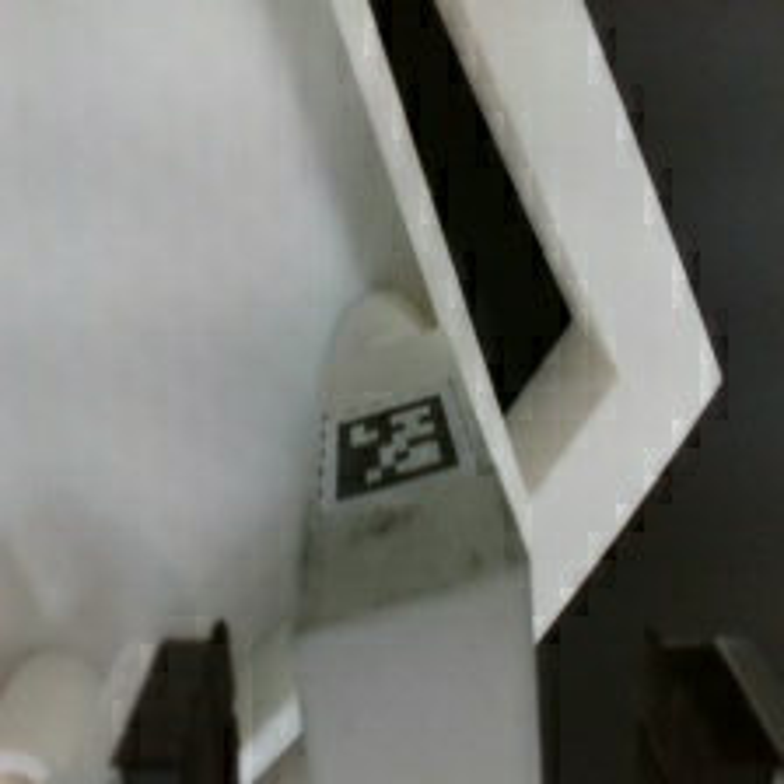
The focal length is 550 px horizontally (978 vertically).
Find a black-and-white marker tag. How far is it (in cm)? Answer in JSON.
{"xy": [421, 435], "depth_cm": 9.7}
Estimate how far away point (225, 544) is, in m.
0.161
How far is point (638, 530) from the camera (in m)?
0.176
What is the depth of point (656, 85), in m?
0.151
